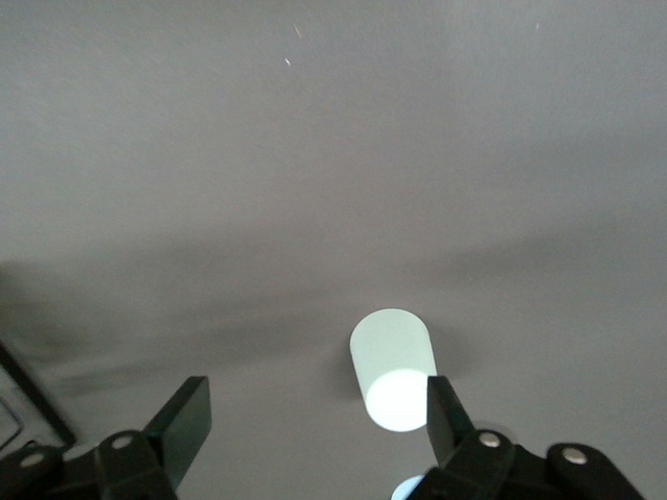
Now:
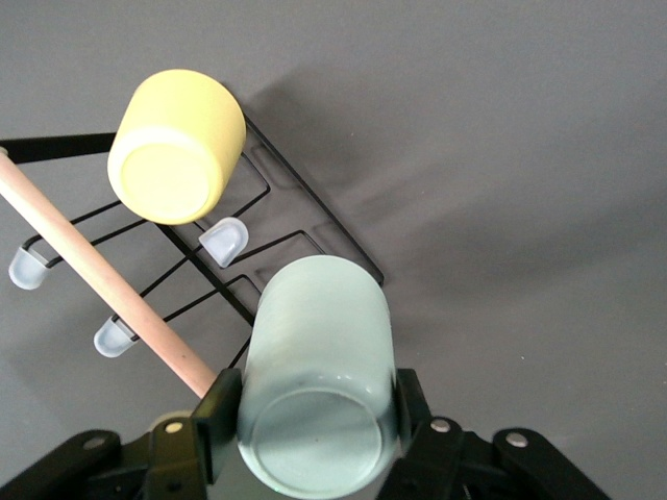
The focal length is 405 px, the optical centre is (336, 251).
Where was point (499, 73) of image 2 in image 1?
[190, 316]
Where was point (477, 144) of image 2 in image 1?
[167, 361]
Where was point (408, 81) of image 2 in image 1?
[111, 301]
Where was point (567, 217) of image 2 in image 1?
[235, 427]
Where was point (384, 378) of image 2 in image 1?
moved
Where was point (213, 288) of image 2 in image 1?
out of view
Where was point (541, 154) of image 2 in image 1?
[218, 381]
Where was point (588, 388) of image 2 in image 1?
out of view
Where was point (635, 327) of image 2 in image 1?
out of view
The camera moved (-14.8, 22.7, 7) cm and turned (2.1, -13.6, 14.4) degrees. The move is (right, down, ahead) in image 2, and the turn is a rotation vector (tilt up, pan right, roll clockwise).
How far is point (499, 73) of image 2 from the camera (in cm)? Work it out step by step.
In image 1: (190, 316)
Lens distortion: small
With the camera's turn undone = (190, 316) rotated by (-2.1, 13.6, -14.4) degrees = (311, 349)
Shift in y = 349 - 73 = 276 px
Pixels from centre = 349 - 251 = 98 px
Depth = (focal length × move down - pixels from centre × move ahead) / shift = (405 × 22.7 - 98 × 7) / 276 = (9193.5 - 686) / 276 = 8507.5 / 276 = 30.8 cm
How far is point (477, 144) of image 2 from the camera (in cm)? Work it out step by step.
In image 1: (167, 361)
Lens distortion: small
With the camera's turn undone = (167, 361) rotated by (-2.1, 13.6, -14.4) degrees = (301, 395)
Shift in y = 395 - 144 = 251 px
Pixels from centre = 395 - 251 = 144 px
Depth = (focal length × move down - pixels from centre × move ahead) / shift = (405 × 22.7 - 144 × 7) / 251 = (9193.5 - 1008) / 251 = 8185.5 / 251 = 32.6 cm
